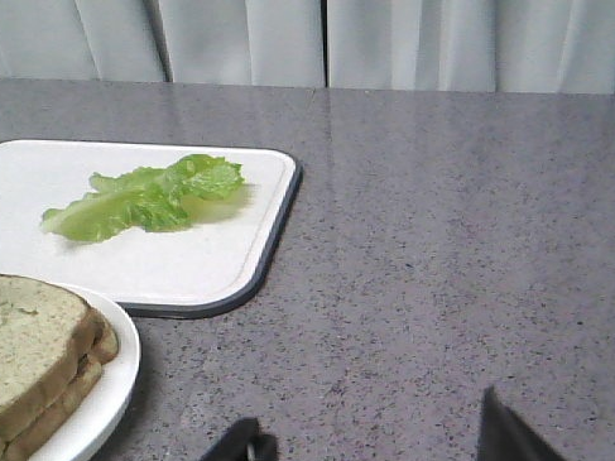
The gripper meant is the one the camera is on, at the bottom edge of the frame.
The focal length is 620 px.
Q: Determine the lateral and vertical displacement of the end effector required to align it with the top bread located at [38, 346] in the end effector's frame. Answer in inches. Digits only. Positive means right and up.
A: [-7.0, -3.0]
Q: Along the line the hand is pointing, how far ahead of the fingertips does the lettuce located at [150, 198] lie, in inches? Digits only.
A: 15.4
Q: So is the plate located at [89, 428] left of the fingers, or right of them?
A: left
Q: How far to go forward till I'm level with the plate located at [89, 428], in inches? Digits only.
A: 7.3
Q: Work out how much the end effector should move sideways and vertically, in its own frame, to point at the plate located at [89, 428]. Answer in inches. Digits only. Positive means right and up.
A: [-5.9, -4.5]
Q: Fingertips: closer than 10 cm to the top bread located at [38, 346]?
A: nope
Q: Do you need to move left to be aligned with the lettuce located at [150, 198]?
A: yep
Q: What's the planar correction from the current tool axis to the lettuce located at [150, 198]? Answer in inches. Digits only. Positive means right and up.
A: [-6.8, -1.4]
